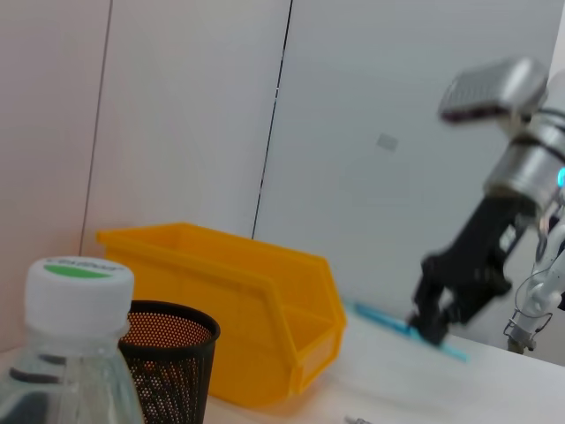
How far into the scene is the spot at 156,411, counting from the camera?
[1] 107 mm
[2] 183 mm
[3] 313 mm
[3]

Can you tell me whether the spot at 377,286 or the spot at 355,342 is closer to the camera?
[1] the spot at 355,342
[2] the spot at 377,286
[1]

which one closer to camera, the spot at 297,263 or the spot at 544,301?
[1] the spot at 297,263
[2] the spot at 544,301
[1]

